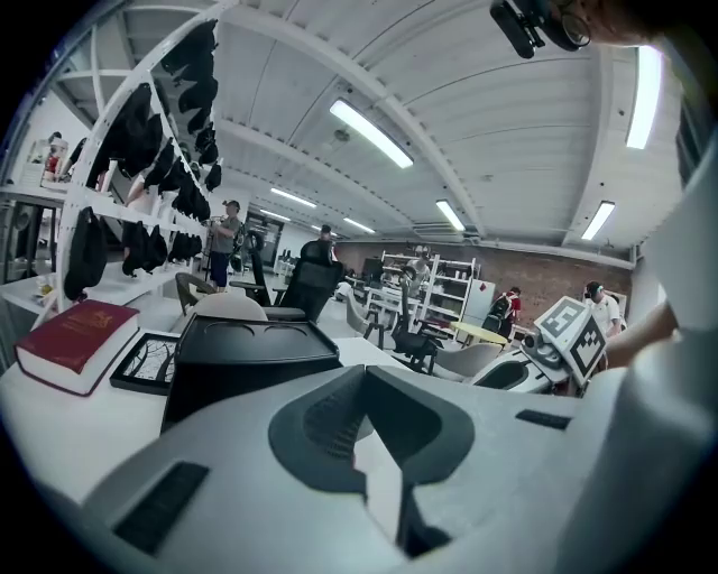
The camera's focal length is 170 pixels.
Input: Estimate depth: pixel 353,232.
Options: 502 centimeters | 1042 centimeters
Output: 502 centimeters
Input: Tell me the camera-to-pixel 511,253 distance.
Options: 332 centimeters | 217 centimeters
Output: 332 centimeters
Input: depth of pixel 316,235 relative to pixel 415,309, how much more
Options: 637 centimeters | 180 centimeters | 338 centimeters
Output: 180 centimeters
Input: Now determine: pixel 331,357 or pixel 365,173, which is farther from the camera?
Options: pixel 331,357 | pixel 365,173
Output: pixel 365,173
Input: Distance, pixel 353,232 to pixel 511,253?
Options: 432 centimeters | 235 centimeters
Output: 432 centimeters
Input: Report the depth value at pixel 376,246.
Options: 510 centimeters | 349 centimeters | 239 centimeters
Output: 510 centimeters
